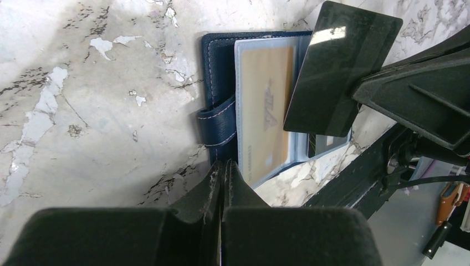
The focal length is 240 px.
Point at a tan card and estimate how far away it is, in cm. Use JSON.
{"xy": [266, 62], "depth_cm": 14.2}
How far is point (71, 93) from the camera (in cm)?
9.9
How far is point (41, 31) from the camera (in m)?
0.09
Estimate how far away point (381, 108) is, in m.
0.16
